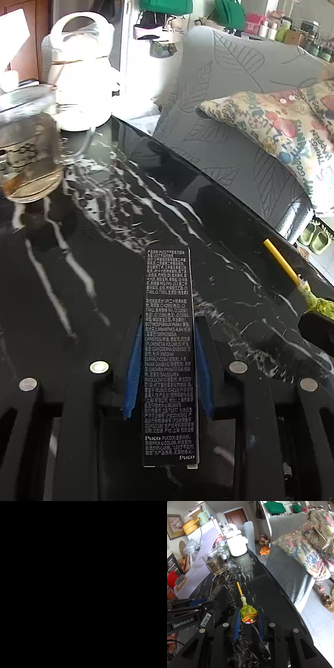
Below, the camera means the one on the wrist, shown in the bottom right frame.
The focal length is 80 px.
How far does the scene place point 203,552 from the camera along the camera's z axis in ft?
1.340

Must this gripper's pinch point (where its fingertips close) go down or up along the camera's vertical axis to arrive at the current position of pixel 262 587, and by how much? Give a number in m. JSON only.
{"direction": "up", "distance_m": 0.034}

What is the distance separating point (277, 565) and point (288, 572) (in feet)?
0.347

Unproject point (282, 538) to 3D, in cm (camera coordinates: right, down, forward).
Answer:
(12.9, -18.8, 26.2)

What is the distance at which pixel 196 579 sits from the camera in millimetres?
326

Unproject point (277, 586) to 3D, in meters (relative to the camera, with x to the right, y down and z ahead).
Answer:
(0.069, 0.006, 0.197)

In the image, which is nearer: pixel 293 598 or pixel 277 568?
pixel 293 598

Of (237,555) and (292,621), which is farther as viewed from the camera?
(237,555)

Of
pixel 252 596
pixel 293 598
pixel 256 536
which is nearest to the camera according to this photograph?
pixel 252 596

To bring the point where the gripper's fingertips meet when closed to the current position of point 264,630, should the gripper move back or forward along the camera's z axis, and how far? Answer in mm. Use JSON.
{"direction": "back", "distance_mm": 59}

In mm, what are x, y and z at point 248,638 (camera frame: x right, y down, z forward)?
(-4, 101, 123)

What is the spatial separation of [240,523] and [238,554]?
12.516 ft

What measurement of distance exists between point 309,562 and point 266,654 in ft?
0.834

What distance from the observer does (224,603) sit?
206mm

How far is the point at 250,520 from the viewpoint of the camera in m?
2.632

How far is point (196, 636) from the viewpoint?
0.159 feet

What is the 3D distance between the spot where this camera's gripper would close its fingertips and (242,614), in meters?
0.023

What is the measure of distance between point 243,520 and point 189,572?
3.872 metres

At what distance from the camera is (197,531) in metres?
0.767

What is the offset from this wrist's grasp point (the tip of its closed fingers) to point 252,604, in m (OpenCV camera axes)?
(0.006, 0.003, 0.053)

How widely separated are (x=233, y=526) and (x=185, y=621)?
1.369 feet

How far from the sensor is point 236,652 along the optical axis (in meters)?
0.106

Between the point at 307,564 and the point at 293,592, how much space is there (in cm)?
16.0

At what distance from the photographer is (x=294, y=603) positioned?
0.312 m

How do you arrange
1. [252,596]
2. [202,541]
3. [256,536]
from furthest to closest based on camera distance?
[256,536] → [202,541] → [252,596]

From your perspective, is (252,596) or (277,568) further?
(277,568)

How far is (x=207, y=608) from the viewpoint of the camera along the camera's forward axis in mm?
129
